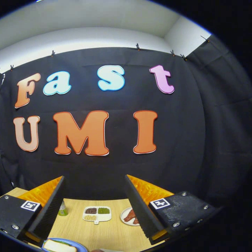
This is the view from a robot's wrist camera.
Is the white divided dish seen at (97, 214) more remote from the camera than the small greenish bottle seen at (63, 209)? Answer in JSON.
Answer: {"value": true}
Using depth, how far is the small greenish bottle seen at (63, 209) from the white divided dish seen at (97, 214)? Use m. Answer in JSON.
Answer: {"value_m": 0.195}
Camera-to-surface at (187, 147) range? Use m. Answer in JSON.
Answer: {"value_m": 0.750}
So how far away from us is the surface at (128, 213) in this picture? Use m. Answer in JSON.
Answer: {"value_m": 0.476}
Guess how far the surface at (130, 96) is from the lens. Use m. Answer in JSON.
Answer: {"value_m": 0.697}
What's the depth of the surface at (134, 76) in this frame? Use m. Answer in JSON.
Answer: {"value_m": 0.703}
How far off is the surface at (38, 87) from whoever took this picture? Use m. Answer in JSON.
Answer: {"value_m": 0.633}
